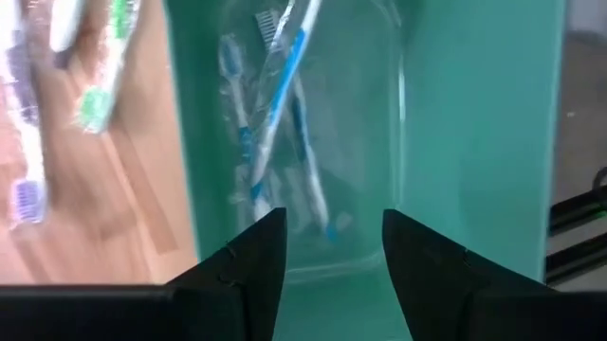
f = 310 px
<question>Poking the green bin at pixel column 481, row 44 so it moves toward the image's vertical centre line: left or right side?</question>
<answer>right</answer>
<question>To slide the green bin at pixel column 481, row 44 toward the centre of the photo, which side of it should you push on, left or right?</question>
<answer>right</answer>
